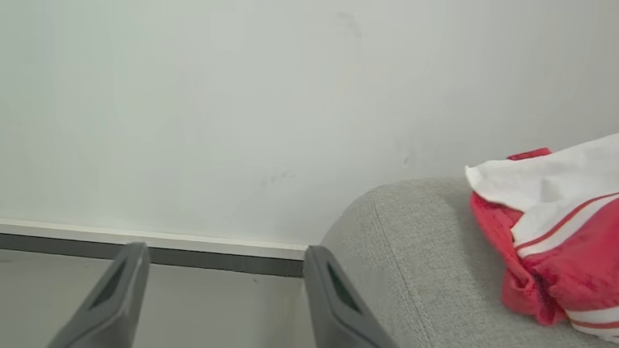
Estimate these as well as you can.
1. whats closer to the camera pixel (348, 239) or pixel (55, 106)
pixel (348, 239)
2. Which one is more distant from the lens: pixel (83, 213) or the seat at (443, 345)?
pixel (83, 213)
3. I want the depth gap: how far behind pixel (607, 255) is pixel (487, 76)?
roughly 0.382 metres
4. How far apart are pixel (348, 239) and the seat at (443, 345) in real space, point to point?
roughly 0.143 metres
